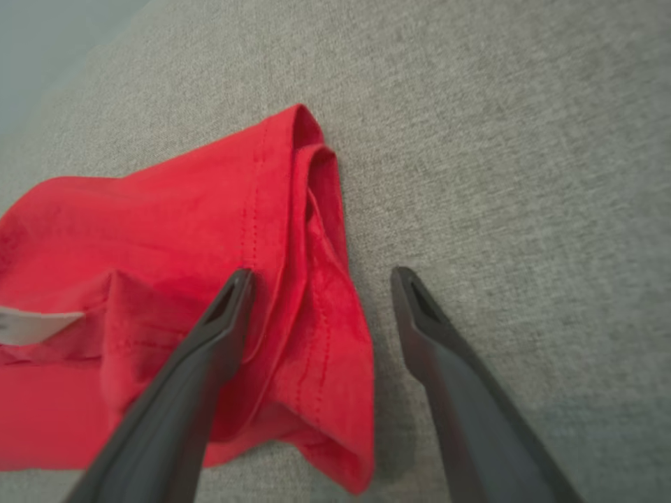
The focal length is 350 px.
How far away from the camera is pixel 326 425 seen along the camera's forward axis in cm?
8.8

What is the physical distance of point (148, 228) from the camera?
0.428 feet

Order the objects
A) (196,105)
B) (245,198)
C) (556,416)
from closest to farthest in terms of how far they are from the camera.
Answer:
1. (556,416)
2. (245,198)
3. (196,105)

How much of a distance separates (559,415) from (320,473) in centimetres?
6.4

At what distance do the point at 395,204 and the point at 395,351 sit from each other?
0.044 metres

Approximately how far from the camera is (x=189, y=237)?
12.3 centimetres

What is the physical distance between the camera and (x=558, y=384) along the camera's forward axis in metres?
0.082

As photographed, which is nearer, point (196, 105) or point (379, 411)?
point (379, 411)

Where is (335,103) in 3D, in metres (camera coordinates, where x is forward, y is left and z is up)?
(0.129, 0.000, 0.056)

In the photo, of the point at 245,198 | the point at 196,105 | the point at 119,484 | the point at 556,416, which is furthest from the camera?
the point at 196,105

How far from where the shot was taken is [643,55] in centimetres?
9.2

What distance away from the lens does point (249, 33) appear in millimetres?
167

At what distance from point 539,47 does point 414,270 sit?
0.077 metres

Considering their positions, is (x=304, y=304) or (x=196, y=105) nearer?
(x=304, y=304)

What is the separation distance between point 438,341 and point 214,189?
9.2cm

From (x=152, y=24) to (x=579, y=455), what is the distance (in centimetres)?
32.2

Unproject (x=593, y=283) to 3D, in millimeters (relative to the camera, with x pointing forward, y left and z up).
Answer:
(84, -60, -7)

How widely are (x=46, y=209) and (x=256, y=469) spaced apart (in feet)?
0.471

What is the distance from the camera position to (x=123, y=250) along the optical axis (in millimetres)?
135

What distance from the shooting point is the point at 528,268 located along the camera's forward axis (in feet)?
0.295

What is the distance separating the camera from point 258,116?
14.3 centimetres

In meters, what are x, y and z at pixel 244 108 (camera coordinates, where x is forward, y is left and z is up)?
(0.149, 0.040, 0.064)
